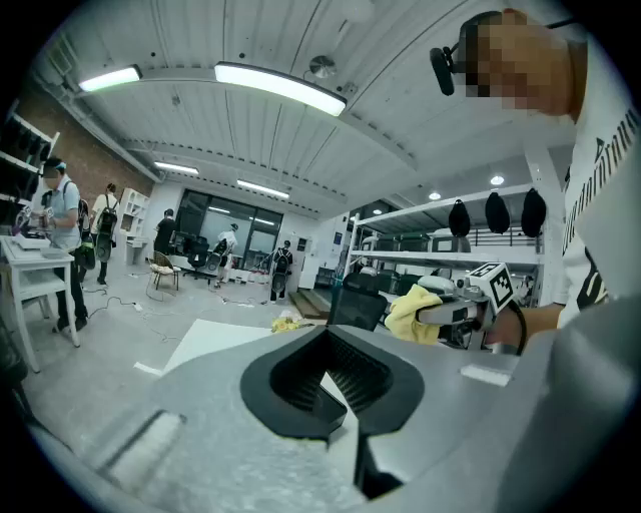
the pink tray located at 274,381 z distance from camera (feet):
Not in view.
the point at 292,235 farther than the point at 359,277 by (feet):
11.0
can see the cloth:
Yes.
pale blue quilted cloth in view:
No.
